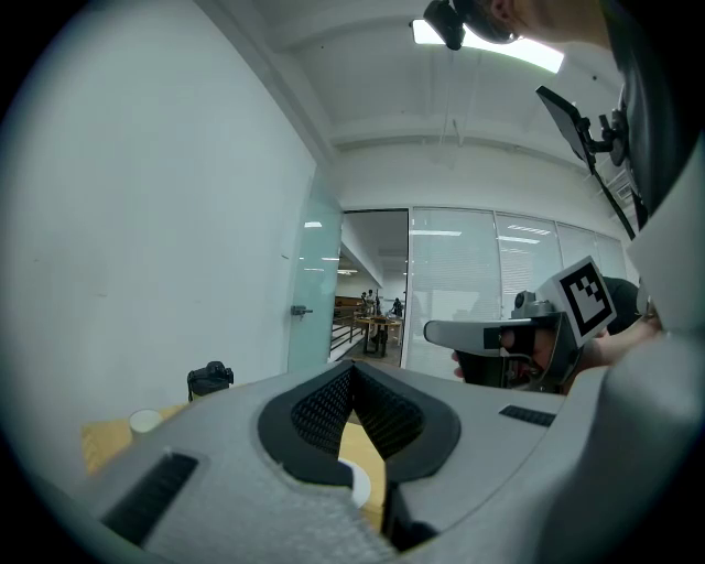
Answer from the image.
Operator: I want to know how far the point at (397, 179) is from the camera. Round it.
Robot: 200 centimetres.
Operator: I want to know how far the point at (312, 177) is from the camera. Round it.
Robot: 145 centimetres.
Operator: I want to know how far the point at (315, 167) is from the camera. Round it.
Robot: 144 centimetres.
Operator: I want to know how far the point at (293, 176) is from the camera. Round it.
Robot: 119 centimetres.
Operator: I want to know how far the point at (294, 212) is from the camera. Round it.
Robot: 126 centimetres.
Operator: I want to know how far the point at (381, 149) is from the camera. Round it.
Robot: 211 centimetres.
